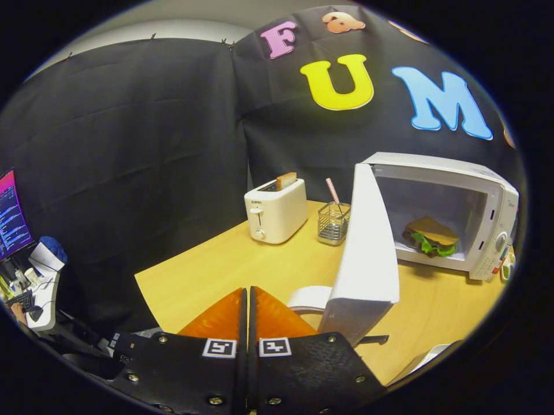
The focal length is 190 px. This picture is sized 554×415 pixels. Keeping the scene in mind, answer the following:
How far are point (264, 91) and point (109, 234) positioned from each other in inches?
43.39

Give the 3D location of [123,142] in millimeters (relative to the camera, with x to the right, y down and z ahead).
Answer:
(-621, -329, 546)

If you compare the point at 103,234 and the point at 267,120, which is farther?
the point at 267,120

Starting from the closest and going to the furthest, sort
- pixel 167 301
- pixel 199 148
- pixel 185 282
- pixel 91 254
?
pixel 167 301
pixel 185 282
pixel 91 254
pixel 199 148

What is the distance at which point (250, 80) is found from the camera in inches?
33.34

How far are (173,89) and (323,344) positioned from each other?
106.0 centimetres

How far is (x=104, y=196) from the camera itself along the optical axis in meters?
0.529

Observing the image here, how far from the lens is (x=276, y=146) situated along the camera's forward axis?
0.926 m

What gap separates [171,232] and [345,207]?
2.491 ft

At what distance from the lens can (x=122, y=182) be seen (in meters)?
0.582

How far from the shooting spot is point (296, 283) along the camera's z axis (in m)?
0.370

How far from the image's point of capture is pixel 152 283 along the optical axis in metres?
0.378

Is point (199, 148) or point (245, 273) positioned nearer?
point (245, 273)

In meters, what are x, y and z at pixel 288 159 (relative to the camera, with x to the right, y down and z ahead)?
(0.063, -0.269, 0.908)

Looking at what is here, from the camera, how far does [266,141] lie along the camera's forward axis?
95.7 centimetres

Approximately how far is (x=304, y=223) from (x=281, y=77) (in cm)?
81.2

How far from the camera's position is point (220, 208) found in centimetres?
97.0
